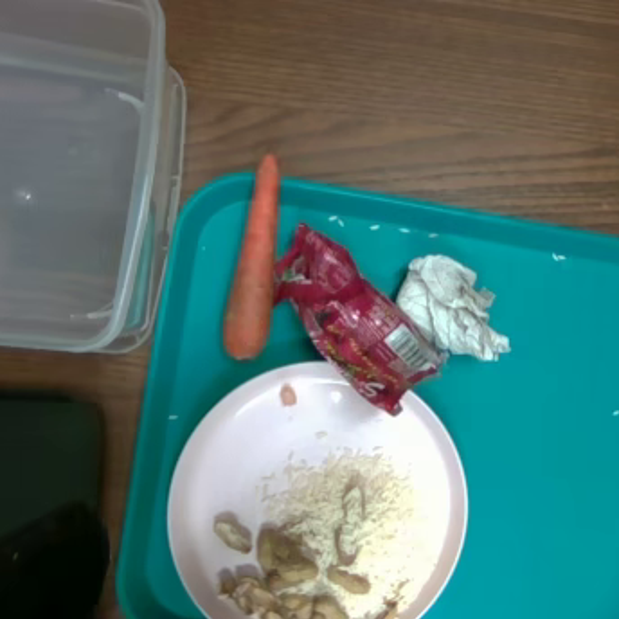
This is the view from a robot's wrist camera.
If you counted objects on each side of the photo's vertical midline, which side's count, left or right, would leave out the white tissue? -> Left.
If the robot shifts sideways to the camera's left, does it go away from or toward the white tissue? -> Away from.
